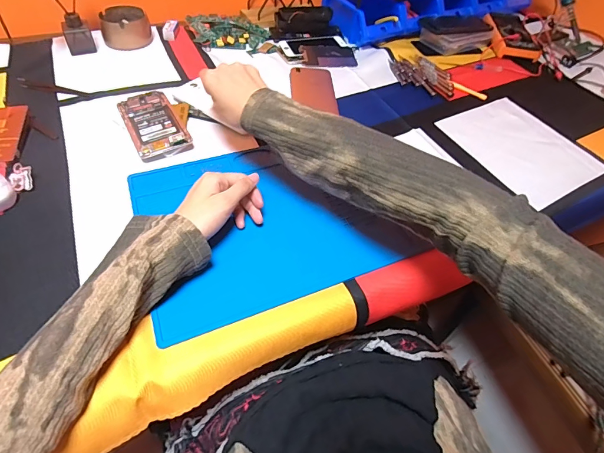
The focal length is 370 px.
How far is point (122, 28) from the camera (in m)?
0.676
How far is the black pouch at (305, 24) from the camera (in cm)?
77.2
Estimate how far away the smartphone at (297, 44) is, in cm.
74.3
